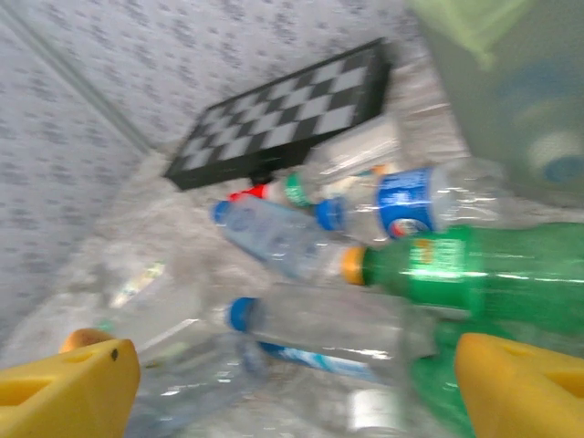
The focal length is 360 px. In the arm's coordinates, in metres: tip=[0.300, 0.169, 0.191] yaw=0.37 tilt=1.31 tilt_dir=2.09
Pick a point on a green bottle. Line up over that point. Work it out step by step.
Green bottle: at (484, 268)
Where the gripper would land: below the picture
Gap right in the picture ≈ 0.058 m
Gap up in the picture ≈ 0.083 m
Picture right, in the arm's axes = (cos(yaw), sin(yaw)) = (cos(0.37), sin(0.37)) = (0.932, 0.362)
Picture up, in the arm's axes = (-sin(yaw), cos(yaw)) = (-0.362, 0.932)
Move = gap right × picture right + gap up × picture up = 0.058 × (0.932, 0.362) + 0.083 × (-0.362, 0.932) = (0.024, 0.098) m
New position = tip + move = (0.300, 0.169) + (0.024, 0.098) = (0.324, 0.267) m
Length of the move = √(0.024² + 0.098²) = 0.101 m
Already lined up (within 0.02 m)? 0.101 ≥ 0.02, so no
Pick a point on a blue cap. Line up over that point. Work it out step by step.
Blue cap: at (241, 314)
Where the gripper would land: below the picture
Gap right in the picture ≈ -0.126 m
Gap up in the picture ≈ 0.123 m
Picture right, in the arm's axes = (cos(yaw), sin(yaw)) = (cos(0.37), sin(0.37)) = (0.932, 0.362)
Picture up, in the arm's axes = (-sin(yaw), cos(yaw)) = (-0.362, 0.932)
Move = gap right × picture right + gap up × picture up = -0.126 × (0.932, 0.362) + 0.123 × (-0.362, 0.932) = (-0.162, 0.069) m
New position = tip + move = (0.300, 0.169) + (-0.162, 0.069) = (0.138, 0.238) m
Length of the move = √((-0.162)² + 0.069²) = 0.176 m
Already lined up (within 0.02 m)? 0.176 ≥ 0.02, so no
